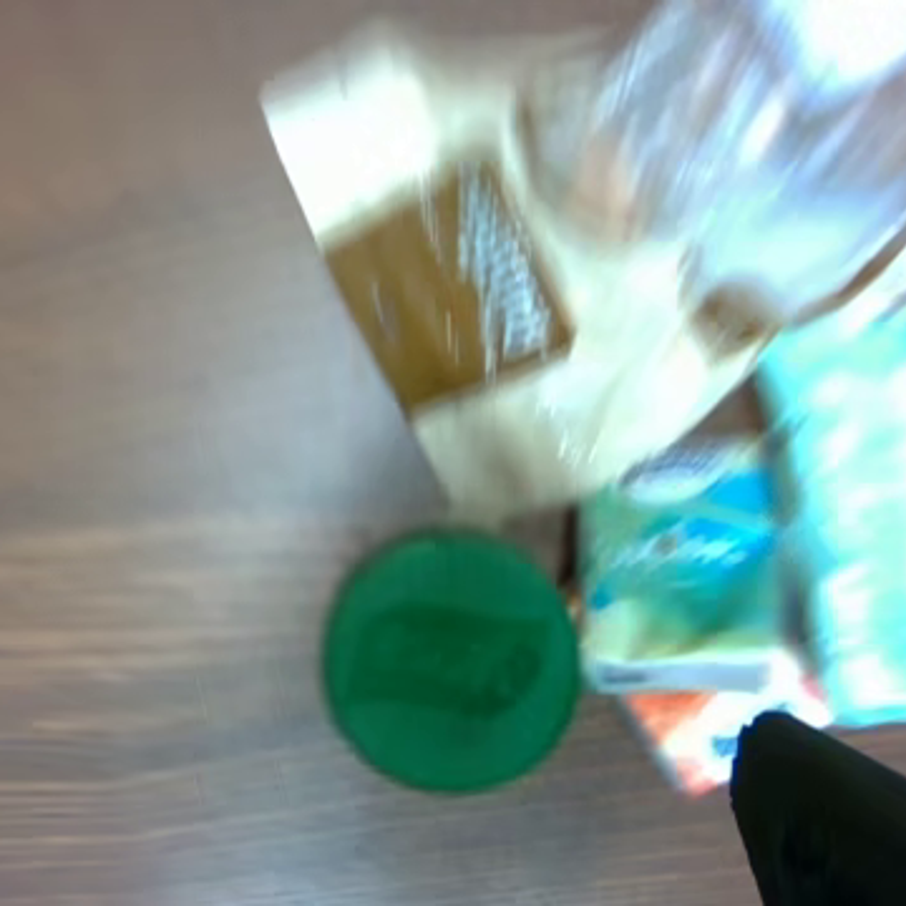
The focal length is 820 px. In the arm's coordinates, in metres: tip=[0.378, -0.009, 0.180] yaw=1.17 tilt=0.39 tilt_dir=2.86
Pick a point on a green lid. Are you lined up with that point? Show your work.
Green lid: pixel (451, 645)
Where the gripper would land: (371, 568)
Gap right in the image ≈ 0.020 m
Gap up in the image ≈ -0.019 m
Image right, in the arm's axes = (cos(yaw), sin(yaw)) = (cos(1.17), sin(1.17)) = (0.390, 0.921)
Image up, in the arm's axes = (-sin(yaw), cos(yaw)) = (-0.921, 0.390)
Move = gap right × image right + gap up × image up = 0.020 × (0.390, 0.921) + (-0.019) × (-0.921, 0.390) = (0.025, 0.011) m
New position = tip + move = (0.378, -0.009) + (0.025, 0.011) = (0.403, 0.002) m
Distance to move = √(0.025² + 0.011²) = 0.027 m
Lined up (within 0.02 m)? 0.027 ≥ 0.02, so no
